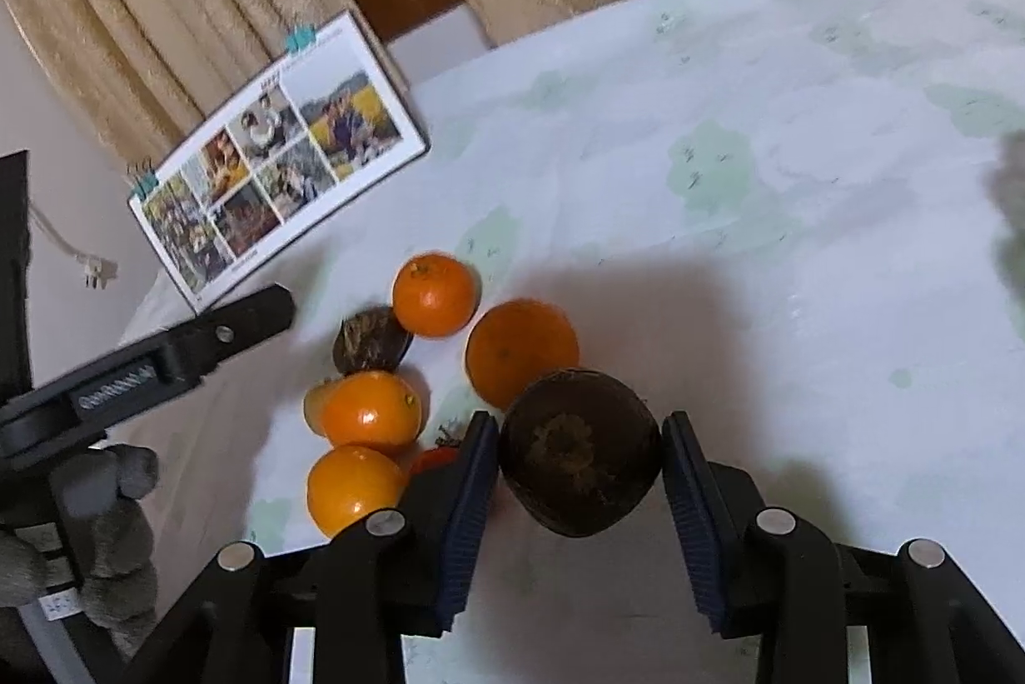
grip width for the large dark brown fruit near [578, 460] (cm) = 3.9
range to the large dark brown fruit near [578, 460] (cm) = 11.3
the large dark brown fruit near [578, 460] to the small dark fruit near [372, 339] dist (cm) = 14.4
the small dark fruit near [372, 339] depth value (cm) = 22.1
